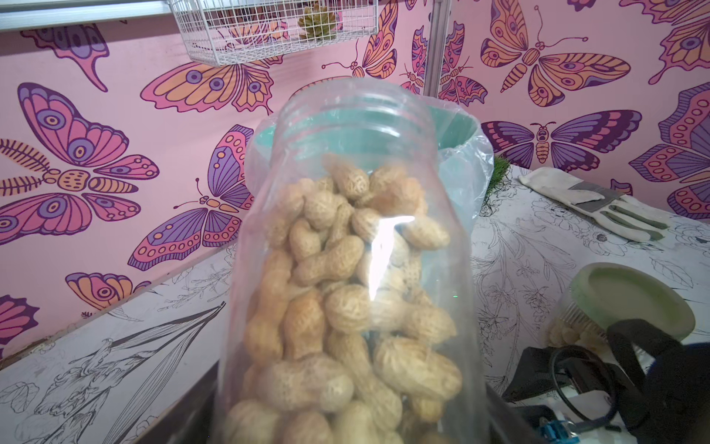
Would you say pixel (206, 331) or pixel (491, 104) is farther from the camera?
Pixel (491, 104).
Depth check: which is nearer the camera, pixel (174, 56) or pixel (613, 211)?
Pixel (174, 56).
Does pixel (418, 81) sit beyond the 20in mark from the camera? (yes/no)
Yes.
